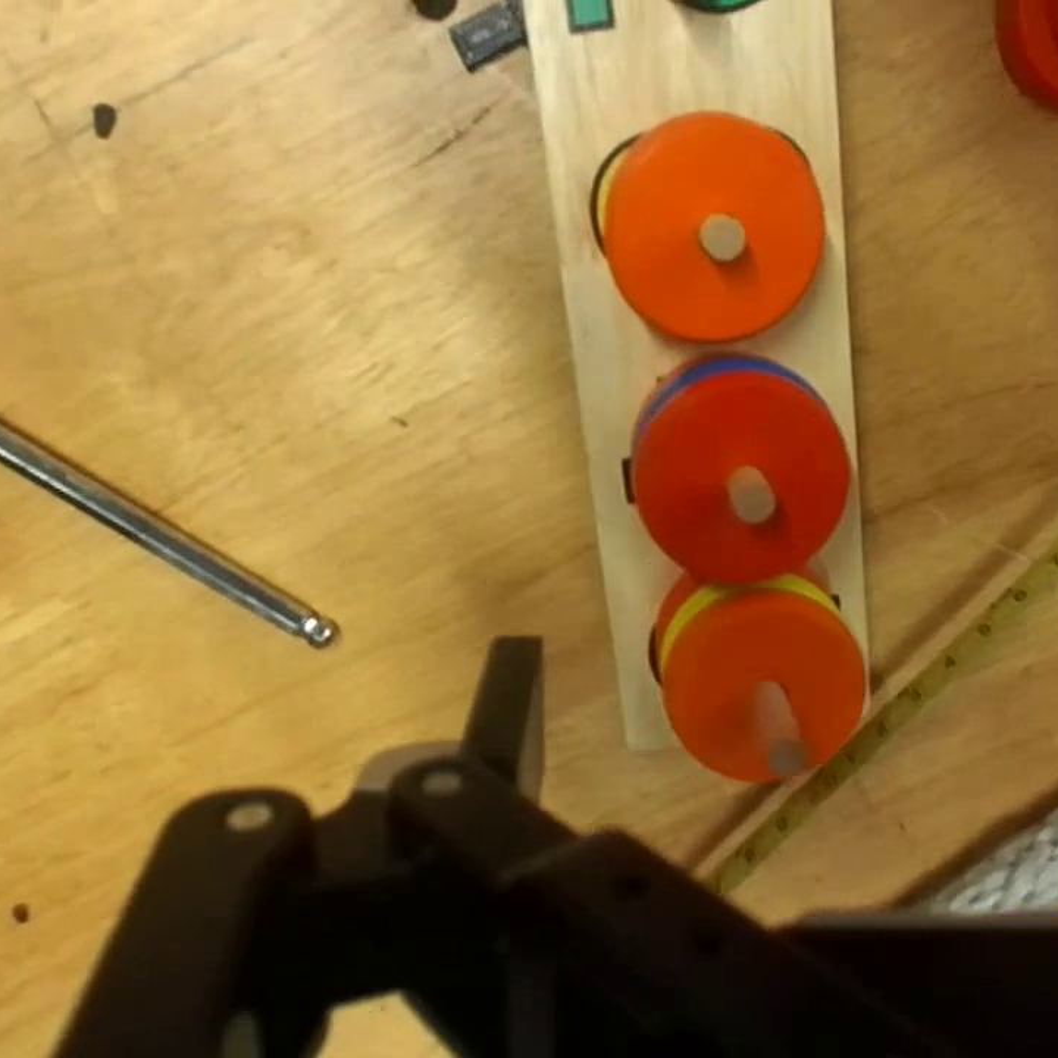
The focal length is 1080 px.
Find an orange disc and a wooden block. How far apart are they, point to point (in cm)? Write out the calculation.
Orange disc: at (709, 207), depth ≈ 17.7 cm
Wooden block: at (682, 60), depth ≈ 18.9 cm
Difference in the image plane ≈ 3.0 cm
Depth difference = 18.9 − 17.7 = 1.2 cm
Distance = √(difference in the image plane² + depth difference²) = √(3.0² + 1.2²) = 3.2 cm
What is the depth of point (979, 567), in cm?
23.8
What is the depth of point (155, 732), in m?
0.243
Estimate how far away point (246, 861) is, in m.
0.100
